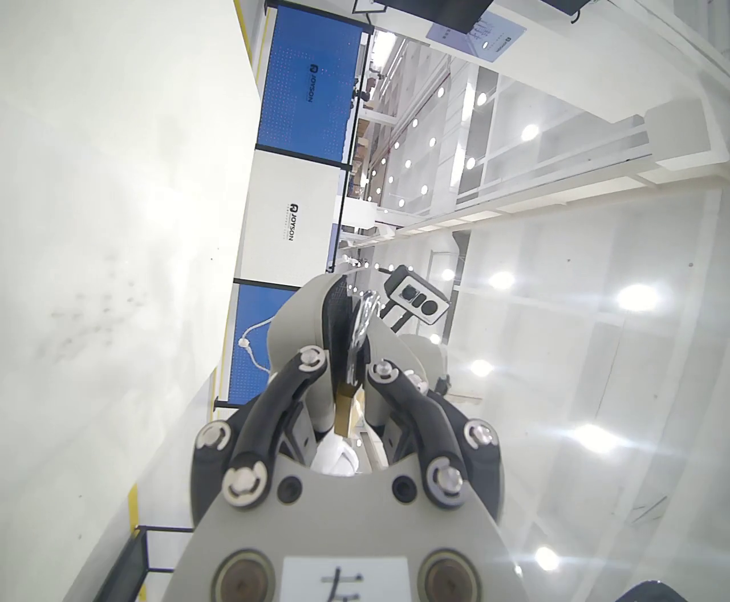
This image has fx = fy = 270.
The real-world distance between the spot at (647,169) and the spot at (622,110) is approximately 75cm.
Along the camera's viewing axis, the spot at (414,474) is 6cm out.
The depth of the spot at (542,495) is 396cm.
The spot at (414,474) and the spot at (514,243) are 533cm apart.
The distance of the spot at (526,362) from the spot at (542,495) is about 204cm.
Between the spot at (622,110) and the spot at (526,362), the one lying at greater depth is the spot at (526,362).
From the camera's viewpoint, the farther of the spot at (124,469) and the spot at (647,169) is the spot at (647,169).
